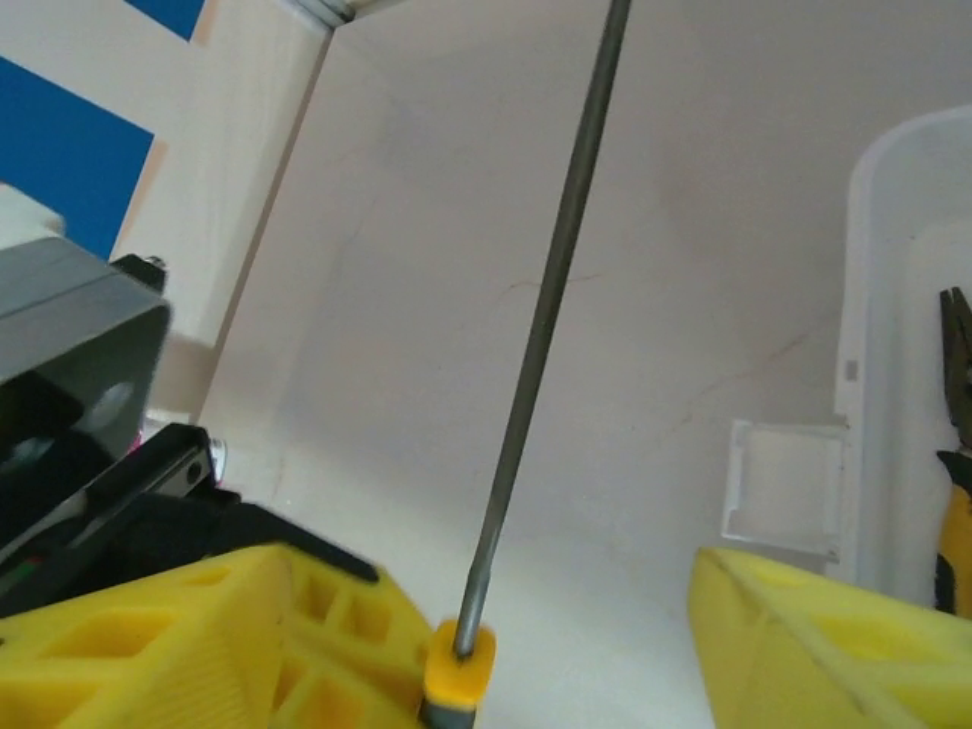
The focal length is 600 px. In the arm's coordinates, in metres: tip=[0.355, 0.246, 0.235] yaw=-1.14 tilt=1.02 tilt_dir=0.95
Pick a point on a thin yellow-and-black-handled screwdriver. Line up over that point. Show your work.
Thin yellow-and-black-handled screwdriver: pixel (463, 646)
Going straight down, the gripper lands at: (813, 585)
Error right in the picture: about -0.018 m
Error up in the picture: about -0.011 m
Picture right, in the arm's axes = (cos(yaw), sin(yaw)) = (cos(-1.14), sin(-1.14)) = (0.418, -0.909)
Picture up, in the arm's axes = (-sin(yaw), cos(yaw)) = (0.909, 0.418)
Move = error right * picture right + error up * picture up = -0.018 * (0.418, -0.909) + (-0.011) * (0.909, 0.418) = (-0.018, 0.012) m
Target = tip + move = (0.355, 0.246) + (-0.018, 0.012) = (0.337, 0.258) m
Distance to move = sqrt((-0.018)^2 + 0.012^2) = 0.022 m
Lined up before moving (within 0.02 m)? 0.022 >= 0.02, so no
